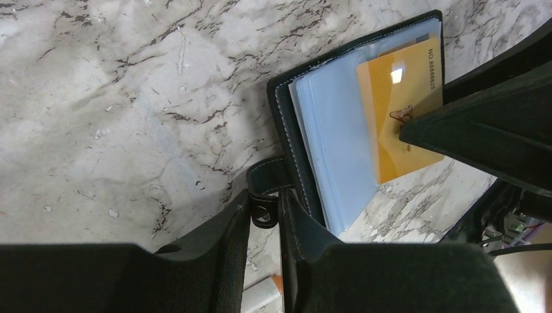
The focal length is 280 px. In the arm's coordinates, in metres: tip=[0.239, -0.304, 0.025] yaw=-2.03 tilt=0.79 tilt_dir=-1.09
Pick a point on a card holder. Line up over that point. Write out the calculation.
Card holder: at (342, 205)
Going straight down, the gripper lands at: (264, 195)
Gap right in the image ≈ 0.058 m
Gap up in the image ≈ -0.020 m
Image right, in the arm's axes = (cos(yaw), sin(yaw)) = (cos(-2.03), sin(-2.03)) = (-0.443, -0.896)
Image up, in the arm's axes = (-sin(yaw), cos(yaw)) = (0.896, -0.443)
Move = gap right × image right + gap up × image up = 0.058 × (-0.443, -0.896) + (-0.020) × (0.896, -0.443) = (-0.044, -0.043) m
New position = tip + move = (0.239, -0.304) + (-0.044, -0.043) = (0.195, -0.347) m
Length of the move = √((-0.044)² + (-0.043)²) = 0.062 m
Lined up before the move (within 0.02 m)? 0.062 ≥ 0.02, so no
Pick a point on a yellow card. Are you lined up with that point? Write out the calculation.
Yellow card: at (399, 77)
Going straight down, the gripper lands at: (264, 195)
Gap right in the image ≈ 0.096 m
Gap up in the image ≈ 0.060 m
Image right, in the arm's axes = (cos(yaw), sin(yaw)) = (cos(-2.03), sin(-2.03)) = (-0.443, -0.896)
Image up, in the arm's axes = (-sin(yaw), cos(yaw)) = (0.896, -0.443)
Move = gap right × image right + gap up × image up = 0.096 × (-0.443, -0.896) + 0.060 × (0.896, -0.443) = (0.011, -0.113) m
New position = tip + move = (0.239, -0.304) + (0.011, -0.113) = (0.250, -0.417) m
Length of the move = √(0.011² + (-0.113)²) = 0.114 m
Lined up (within 0.02 m)? 0.114 ≥ 0.02, so no
